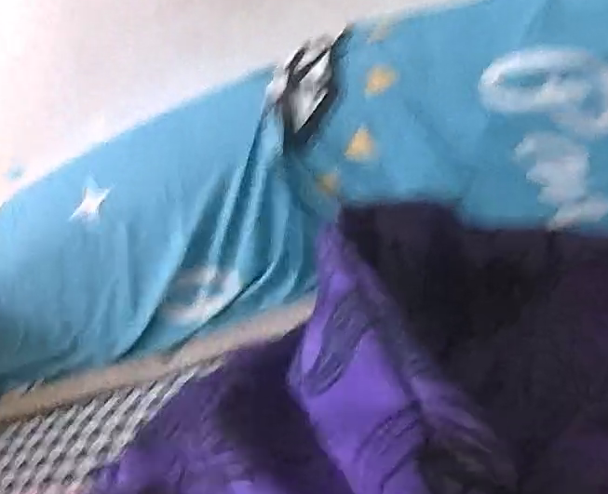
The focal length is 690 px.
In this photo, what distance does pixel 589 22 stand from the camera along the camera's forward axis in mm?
398

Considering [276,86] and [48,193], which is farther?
[48,193]

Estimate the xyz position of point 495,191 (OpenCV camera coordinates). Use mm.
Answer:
(119, -38, 434)

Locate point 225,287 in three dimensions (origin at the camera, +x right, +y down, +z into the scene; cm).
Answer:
(-5.8, 2.8, 52.3)

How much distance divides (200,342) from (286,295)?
3.10 inches

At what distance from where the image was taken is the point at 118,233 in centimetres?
55.6

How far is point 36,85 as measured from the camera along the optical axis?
638mm

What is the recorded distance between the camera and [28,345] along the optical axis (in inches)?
24.45

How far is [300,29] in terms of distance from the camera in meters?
0.545

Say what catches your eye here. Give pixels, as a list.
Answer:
- purple printed garment [433,419]

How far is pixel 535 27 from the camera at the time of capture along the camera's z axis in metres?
0.413

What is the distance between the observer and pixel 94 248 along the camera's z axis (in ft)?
1.868

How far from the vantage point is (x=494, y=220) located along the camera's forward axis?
437mm

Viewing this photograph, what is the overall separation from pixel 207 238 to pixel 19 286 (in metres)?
0.214

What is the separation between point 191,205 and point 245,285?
0.243 feet

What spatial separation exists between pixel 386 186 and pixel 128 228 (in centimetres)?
21.5
